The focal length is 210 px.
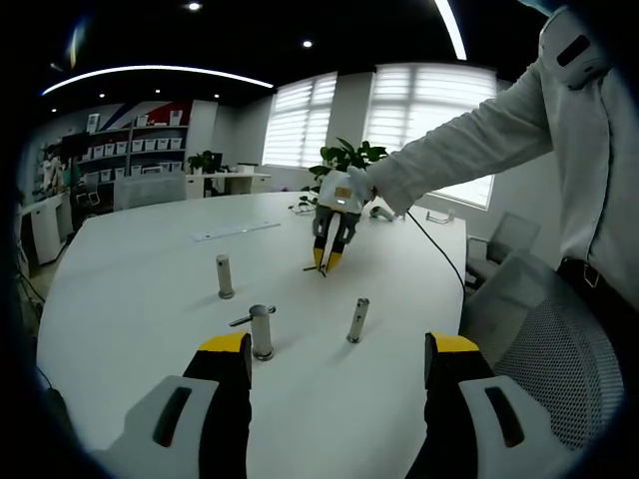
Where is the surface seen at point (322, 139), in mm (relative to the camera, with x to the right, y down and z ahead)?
(-193, -1629, 3031)

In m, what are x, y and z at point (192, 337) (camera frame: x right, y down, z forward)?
(-0.172, 0.114, 0.191)

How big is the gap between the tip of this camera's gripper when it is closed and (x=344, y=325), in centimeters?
16.6

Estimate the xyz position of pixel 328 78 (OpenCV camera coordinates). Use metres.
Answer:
(-0.107, -2.775, 2.760)

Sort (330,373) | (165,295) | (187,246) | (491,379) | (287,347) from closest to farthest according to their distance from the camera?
1. (491,379)
2. (330,373)
3. (287,347)
4. (165,295)
5. (187,246)

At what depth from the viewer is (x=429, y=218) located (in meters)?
1.275

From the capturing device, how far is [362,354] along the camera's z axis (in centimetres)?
22.5

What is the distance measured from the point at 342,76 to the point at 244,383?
3.632 meters

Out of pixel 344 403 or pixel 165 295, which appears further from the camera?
pixel 165 295

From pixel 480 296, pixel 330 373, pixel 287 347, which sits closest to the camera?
pixel 330 373

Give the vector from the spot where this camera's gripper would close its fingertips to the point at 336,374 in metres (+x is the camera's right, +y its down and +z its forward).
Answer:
(-0.002, 0.082, 0.077)

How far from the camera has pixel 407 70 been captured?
199.7 centimetres

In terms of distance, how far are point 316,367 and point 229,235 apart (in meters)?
0.447

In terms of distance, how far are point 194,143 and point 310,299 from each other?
539.9 centimetres

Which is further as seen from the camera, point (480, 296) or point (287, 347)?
point (480, 296)

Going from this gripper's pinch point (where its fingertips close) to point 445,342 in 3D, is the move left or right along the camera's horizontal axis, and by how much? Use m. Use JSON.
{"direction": "right", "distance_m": 0.054}

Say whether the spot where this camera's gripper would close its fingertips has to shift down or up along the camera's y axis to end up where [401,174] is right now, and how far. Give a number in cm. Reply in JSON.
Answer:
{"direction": "up", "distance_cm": 18.6}

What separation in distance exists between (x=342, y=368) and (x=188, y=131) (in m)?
5.525

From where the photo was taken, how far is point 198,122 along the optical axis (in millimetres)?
3670

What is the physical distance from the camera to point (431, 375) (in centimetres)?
7.8

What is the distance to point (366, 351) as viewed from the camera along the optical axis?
0.230m

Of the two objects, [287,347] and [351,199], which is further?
[351,199]

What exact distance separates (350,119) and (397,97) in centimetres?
75.0

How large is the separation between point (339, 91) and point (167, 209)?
3.035m

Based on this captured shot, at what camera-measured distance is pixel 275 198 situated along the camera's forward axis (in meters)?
1.159

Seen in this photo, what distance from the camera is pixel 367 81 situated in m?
2.331

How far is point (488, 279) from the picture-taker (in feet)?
1.081
